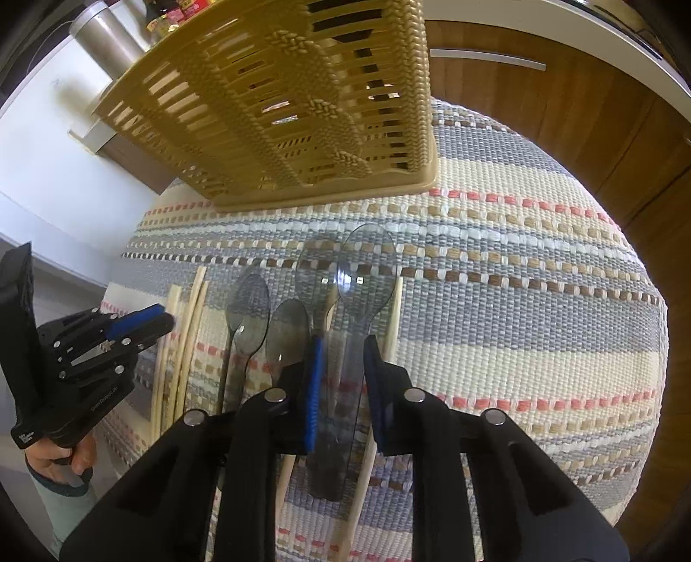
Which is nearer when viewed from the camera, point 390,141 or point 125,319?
point 390,141

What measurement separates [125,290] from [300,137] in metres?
0.274

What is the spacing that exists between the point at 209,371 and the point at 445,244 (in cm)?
18.4

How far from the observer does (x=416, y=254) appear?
15.3 cm

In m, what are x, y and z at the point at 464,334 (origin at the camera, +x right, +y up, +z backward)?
(0.066, -0.029, -0.134)

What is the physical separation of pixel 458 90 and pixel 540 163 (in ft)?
0.610

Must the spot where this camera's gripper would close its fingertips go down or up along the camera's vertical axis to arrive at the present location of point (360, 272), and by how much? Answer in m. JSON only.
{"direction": "up", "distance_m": 0.042}

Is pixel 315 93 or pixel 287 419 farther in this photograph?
pixel 315 93

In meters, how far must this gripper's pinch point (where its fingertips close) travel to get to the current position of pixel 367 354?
0.030

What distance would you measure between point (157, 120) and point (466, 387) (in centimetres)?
22.4

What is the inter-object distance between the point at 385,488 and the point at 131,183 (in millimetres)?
703

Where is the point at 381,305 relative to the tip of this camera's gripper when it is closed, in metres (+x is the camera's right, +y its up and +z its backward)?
(0.020, 0.023, -0.021)

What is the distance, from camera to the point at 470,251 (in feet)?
0.473

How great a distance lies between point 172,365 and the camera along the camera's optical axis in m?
0.182

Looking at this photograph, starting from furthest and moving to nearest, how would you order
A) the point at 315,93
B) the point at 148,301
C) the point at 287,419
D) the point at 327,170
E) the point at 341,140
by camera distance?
the point at 148,301, the point at 327,170, the point at 341,140, the point at 315,93, the point at 287,419

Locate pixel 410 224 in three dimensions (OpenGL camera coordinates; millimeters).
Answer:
(41, 36, -159)

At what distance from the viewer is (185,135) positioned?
114mm

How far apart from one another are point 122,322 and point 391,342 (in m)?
0.204

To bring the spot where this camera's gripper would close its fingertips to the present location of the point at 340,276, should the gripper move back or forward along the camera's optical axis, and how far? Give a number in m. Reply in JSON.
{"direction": "forward", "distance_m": 0.033}

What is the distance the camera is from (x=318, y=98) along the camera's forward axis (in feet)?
0.318

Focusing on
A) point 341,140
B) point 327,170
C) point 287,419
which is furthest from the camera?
point 327,170

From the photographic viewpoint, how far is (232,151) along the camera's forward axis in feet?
0.433

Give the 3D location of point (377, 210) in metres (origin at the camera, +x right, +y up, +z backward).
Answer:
(0.022, 0.046, -0.168)

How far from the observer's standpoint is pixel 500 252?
0.139 metres

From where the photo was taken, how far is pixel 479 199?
150 mm

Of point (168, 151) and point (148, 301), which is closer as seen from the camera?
point (168, 151)

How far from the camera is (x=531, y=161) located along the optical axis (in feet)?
0.474
